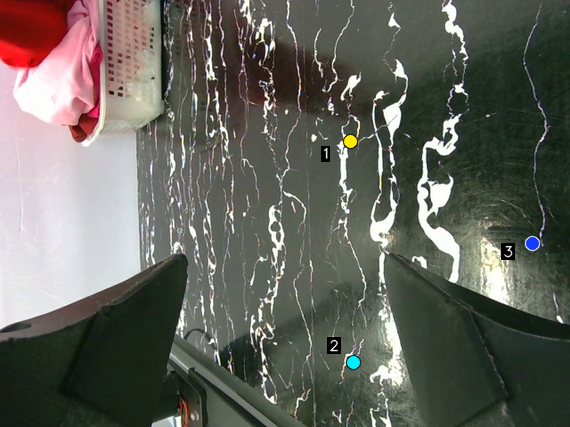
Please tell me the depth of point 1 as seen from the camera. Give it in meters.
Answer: 0.261 m
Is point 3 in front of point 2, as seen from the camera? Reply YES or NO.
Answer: YES
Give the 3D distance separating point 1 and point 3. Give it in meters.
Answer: 0.137 m
